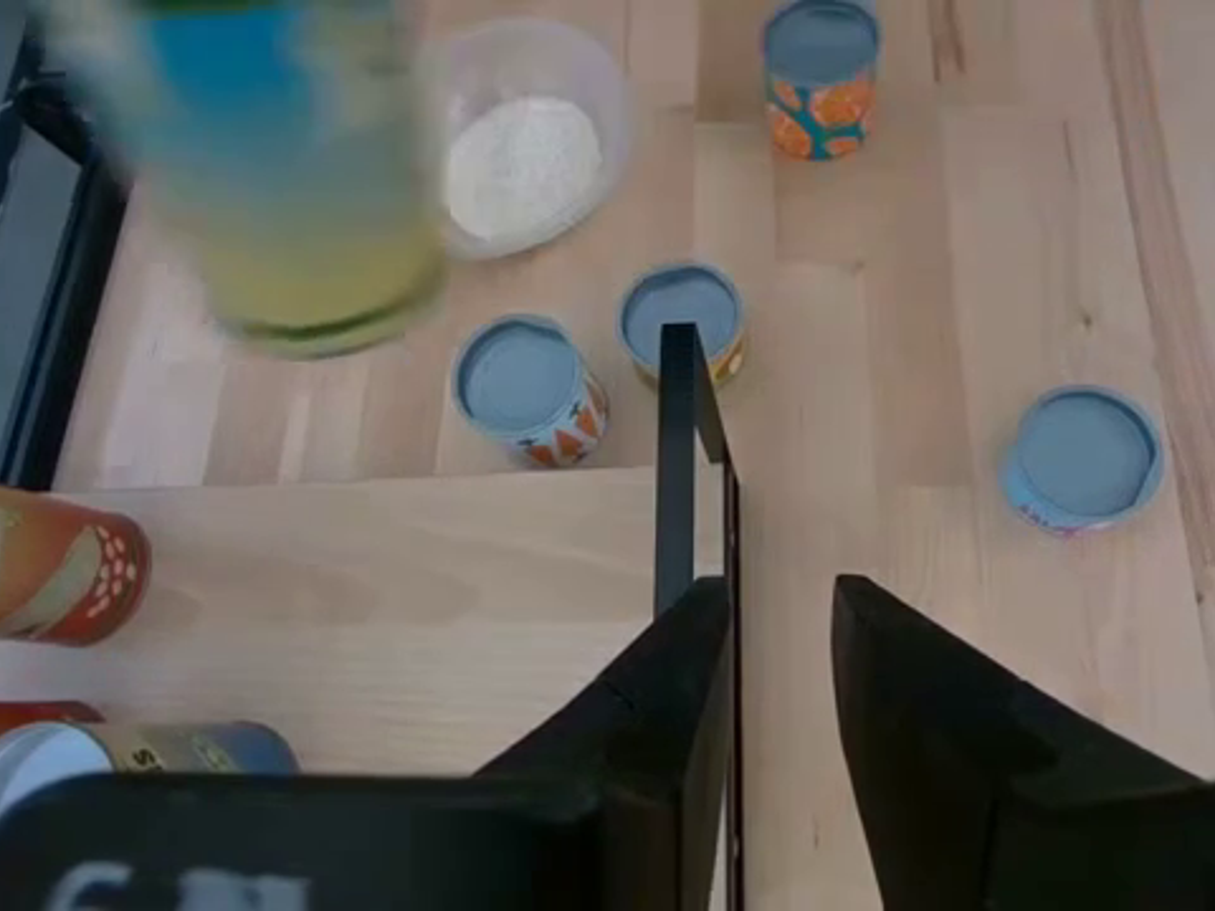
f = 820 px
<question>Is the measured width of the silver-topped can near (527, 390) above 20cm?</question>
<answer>nope</answer>
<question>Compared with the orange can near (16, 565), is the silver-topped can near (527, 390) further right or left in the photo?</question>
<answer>right</answer>
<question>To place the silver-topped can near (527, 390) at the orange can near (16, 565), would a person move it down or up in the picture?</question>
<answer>down</answer>
